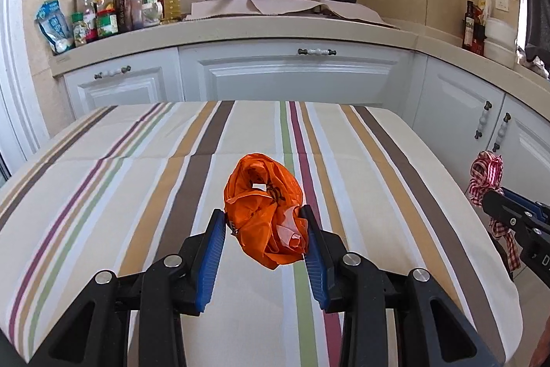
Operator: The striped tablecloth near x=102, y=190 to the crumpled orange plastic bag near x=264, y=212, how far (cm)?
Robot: 26.5
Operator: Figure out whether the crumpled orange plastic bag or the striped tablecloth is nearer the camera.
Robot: crumpled orange plastic bag
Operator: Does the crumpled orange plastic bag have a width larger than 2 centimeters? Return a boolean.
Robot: true
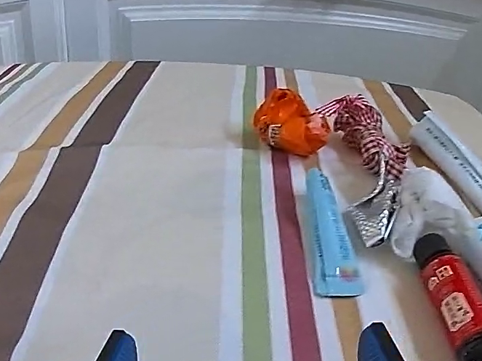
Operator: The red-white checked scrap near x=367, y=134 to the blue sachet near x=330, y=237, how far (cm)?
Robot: 11.2
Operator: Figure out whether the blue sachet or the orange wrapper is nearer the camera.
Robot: blue sachet
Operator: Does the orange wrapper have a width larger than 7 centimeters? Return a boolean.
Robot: false
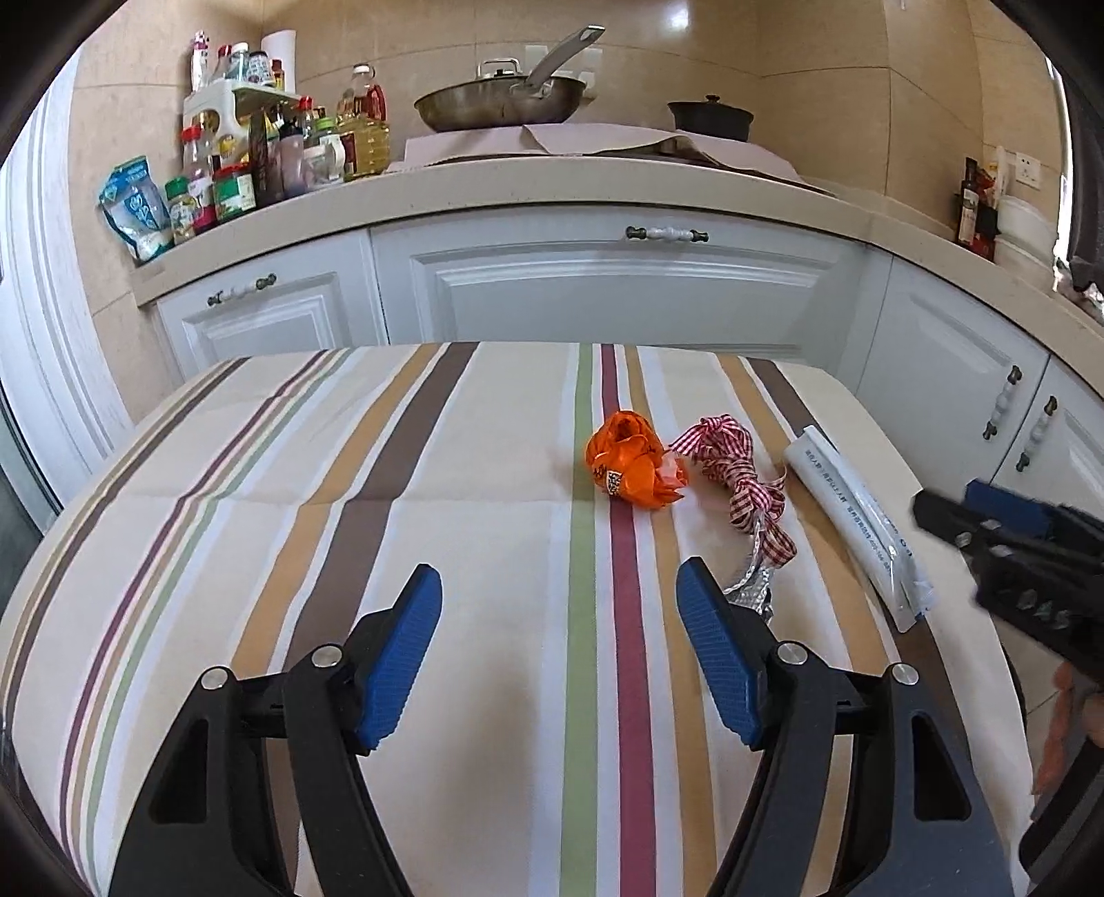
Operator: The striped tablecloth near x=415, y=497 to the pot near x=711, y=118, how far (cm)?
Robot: 87.7
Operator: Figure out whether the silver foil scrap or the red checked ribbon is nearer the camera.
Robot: silver foil scrap
